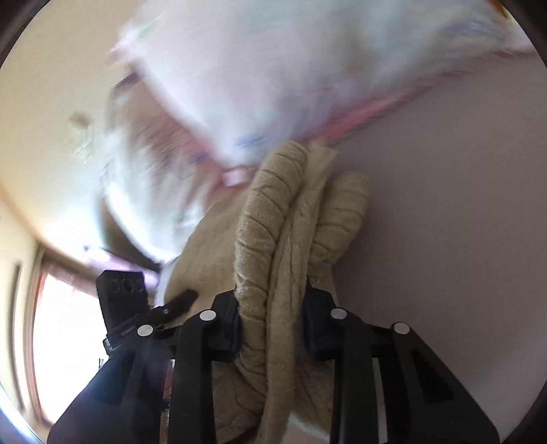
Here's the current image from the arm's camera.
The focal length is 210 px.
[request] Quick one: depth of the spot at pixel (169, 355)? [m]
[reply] 0.063 m
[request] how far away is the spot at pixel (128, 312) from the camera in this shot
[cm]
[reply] 19.0 cm
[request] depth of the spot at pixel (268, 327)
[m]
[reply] 0.086 m
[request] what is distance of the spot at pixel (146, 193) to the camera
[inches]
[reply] 13.7 in
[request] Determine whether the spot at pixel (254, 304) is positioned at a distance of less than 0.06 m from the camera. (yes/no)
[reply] No
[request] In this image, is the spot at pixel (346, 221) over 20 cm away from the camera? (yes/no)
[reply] No
